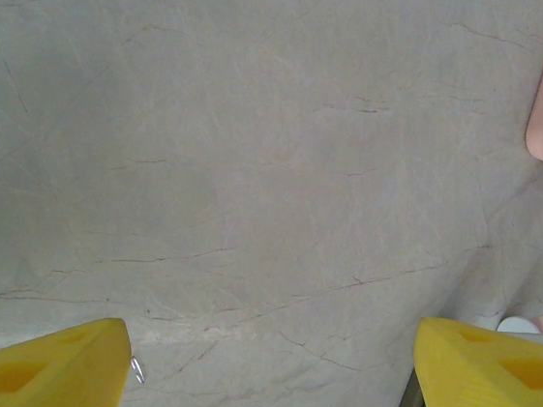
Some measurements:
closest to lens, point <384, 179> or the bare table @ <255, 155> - the bare table @ <255, 155>
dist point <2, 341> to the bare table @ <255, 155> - 0.100 m
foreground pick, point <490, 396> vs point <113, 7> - point <490, 396>
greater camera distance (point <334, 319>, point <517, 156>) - point <517, 156>
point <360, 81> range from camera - 0.154 m
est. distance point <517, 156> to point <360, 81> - 0.124 m
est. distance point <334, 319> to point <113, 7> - 0.153 m
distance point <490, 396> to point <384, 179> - 0.118 m
